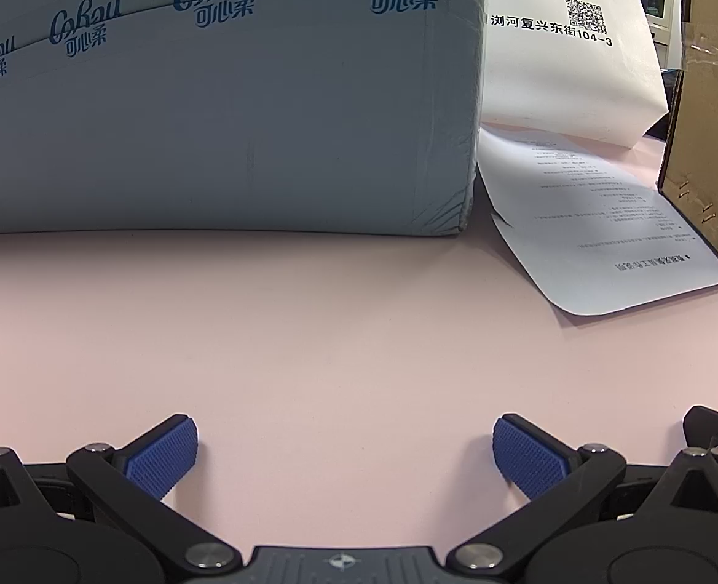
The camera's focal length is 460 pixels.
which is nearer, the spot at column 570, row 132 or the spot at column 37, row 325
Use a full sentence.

Of the spot at column 570, row 132 and the spot at column 37, row 325, the camera is closer to the spot at column 37, row 325.

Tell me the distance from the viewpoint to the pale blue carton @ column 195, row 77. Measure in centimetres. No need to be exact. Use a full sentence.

The camera sees the pale blue carton @ column 195, row 77 at a depth of 22 cm.

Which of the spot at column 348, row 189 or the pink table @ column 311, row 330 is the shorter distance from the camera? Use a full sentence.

Of the spot at column 348, row 189 and the pink table @ column 311, row 330, the lower depth value goes to the pink table @ column 311, row 330.

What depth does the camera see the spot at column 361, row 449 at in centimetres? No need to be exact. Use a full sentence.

The range from the camera to the spot at column 361, row 449 is 15 cm.

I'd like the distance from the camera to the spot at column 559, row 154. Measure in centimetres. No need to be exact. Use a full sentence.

From the viewpoint of this photo, the spot at column 559, row 154 is 41 cm away.

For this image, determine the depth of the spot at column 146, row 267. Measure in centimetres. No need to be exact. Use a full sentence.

The camera's distance to the spot at column 146, row 267 comes out to 25 cm.

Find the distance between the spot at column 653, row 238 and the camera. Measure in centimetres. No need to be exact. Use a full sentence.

From the lens, the spot at column 653, row 238 is about 28 cm away.

